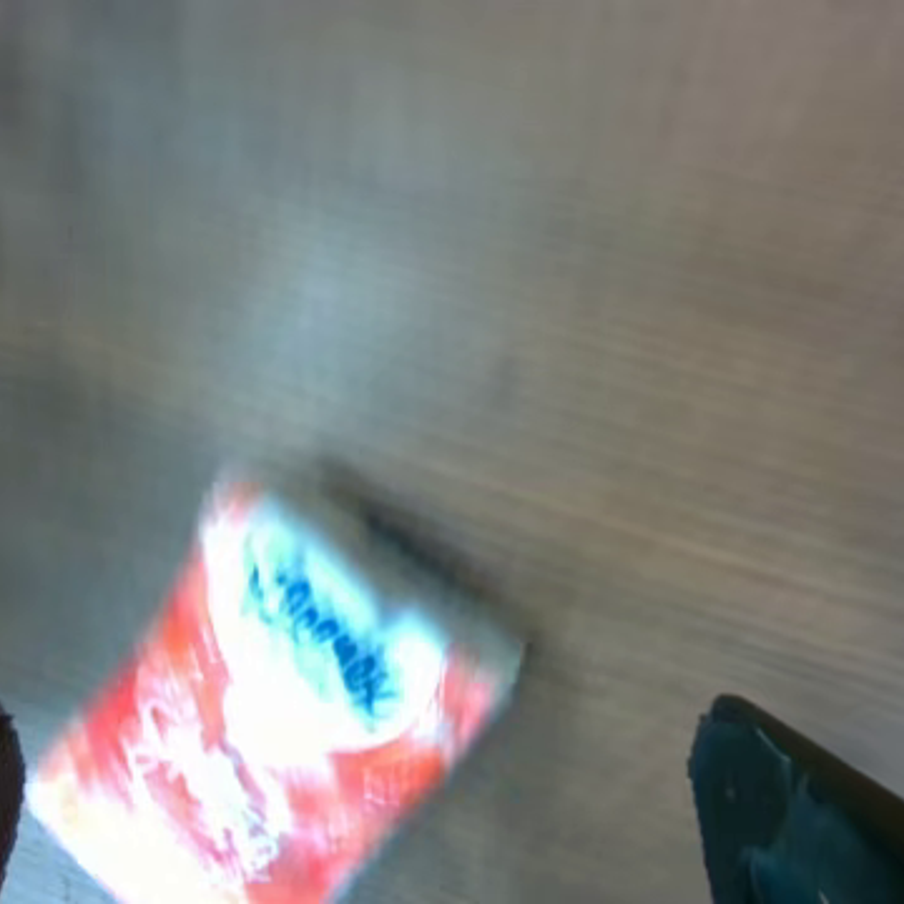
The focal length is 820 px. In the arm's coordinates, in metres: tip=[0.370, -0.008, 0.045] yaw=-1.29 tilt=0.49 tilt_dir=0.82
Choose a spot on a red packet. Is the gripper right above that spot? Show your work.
Red packet: pixel (305, 694)
Where the gripper would land: (418, 650)
Error right in the picture ≈ -0.019 m
Error up in the picture ≈ -0.009 m
Picture right, in the arm's axes = (cos(yaw), sin(yaw)) = (cos(-1.29), sin(-1.29)) = (0.277, -0.961)
Picture up, in the arm's axes = (-sin(yaw), cos(yaw)) = (0.961, 0.277)
Move = error right × picture right + error up × picture up = -0.019 × (0.277, -0.961) + (-0.009) × (0.961, 0.277) = (-0.014, 0.016) m
Target = tip + move = (0.370, -0.008) + (-0.014, 0.016) = (0.356, 0.008) m
Distance to move = √((-0.014)² + 0.016²) = 0.021 m
Lined up (within 0.02 m)? 0.021 ≥ 0.02, so no
